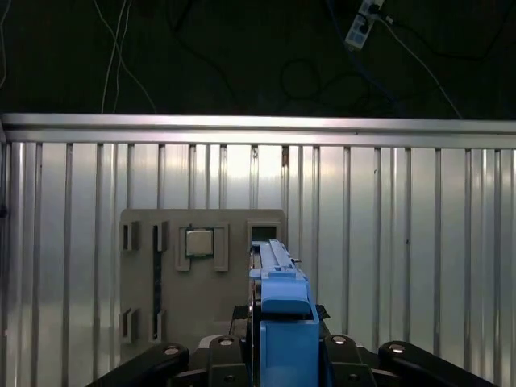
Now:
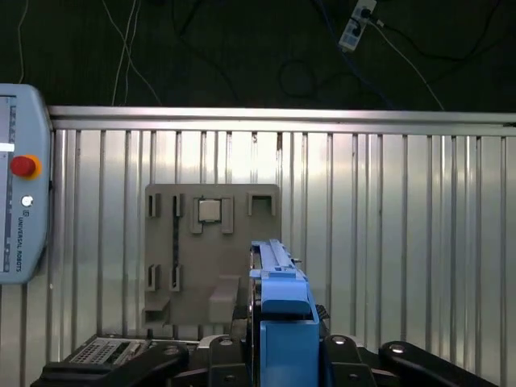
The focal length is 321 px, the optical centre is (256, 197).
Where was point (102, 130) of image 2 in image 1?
[69, 143]
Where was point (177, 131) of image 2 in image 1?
[160, 144]
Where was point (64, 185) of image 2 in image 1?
[22, 211]
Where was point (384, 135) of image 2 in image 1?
[412, 149]
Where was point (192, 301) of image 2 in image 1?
hidden
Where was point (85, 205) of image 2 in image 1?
[47, 235]
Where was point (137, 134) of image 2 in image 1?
[111, 147]
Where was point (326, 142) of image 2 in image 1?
[342, 157]
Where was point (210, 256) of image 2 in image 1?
[200, 299]
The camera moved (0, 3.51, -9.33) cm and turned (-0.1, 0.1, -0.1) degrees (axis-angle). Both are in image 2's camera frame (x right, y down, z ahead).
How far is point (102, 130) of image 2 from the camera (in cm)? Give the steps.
In image 1: (69, 143)
Lens distortion: small
With the camera's turn undone = (69, 143) rotated by (0.1, -0.1, 0.1) degrees = (68, 142)
Disparity in x = 68 - 102 = -34 px
Pixels from centre = 68 - 256 = -188 px
Depth = (focal length · move right - pixels from centre · move ahead) / disparity = (321 · 0 - (-188) · (-9.33)) / (-34) = (0 - 1754.04) / (-34) = -1754.04 / (-34) = 51.6 cm
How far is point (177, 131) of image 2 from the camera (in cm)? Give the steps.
In image 1: (160, 144)
Lens distortion: small
With the camera's turn undone = (160, 144) rotated by (0.1, -0.1, 0.1) degrees = (159, 143)
Disparity in x = 159 - 177 = -18 px
Pixels from centre = 159 - 256 = -97 px
Depth = (focal length · move right - pixels from centre · move ahead) / disparity = (321 · 0 - (-97) · (-9.33)) / (-18) = (0 - 905.01) / (-18) = -905.01 / (-18) = 50.3 cm
